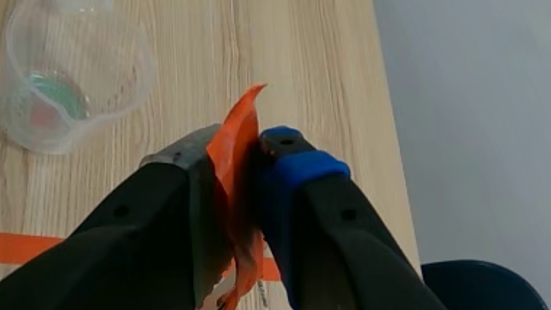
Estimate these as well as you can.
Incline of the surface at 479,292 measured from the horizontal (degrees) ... 54°
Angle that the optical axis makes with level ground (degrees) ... 47°
